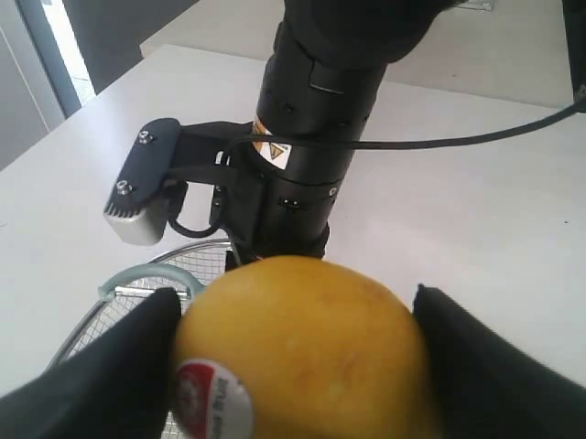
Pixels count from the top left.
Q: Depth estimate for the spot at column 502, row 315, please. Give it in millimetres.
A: 382mm.
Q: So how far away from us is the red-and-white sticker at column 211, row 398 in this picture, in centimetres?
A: 6.9cm.
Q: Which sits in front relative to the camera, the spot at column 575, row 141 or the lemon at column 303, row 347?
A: The lemon at column 303, row 347.
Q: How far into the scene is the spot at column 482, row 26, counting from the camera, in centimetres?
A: 77.6cm.
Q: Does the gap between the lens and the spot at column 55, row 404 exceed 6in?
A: No.
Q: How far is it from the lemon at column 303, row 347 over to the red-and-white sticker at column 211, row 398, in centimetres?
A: 1.9cm.
